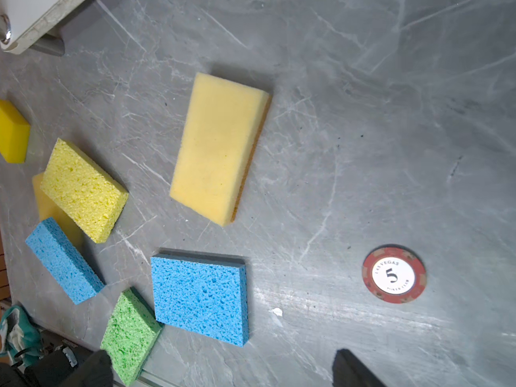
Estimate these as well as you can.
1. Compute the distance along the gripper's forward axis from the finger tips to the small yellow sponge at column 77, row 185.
26.7 centimeters from the fingertips.
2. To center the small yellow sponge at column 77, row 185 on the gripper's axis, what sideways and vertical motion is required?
Move 18.4 centimeters to the left and 4.3 centimeters down.
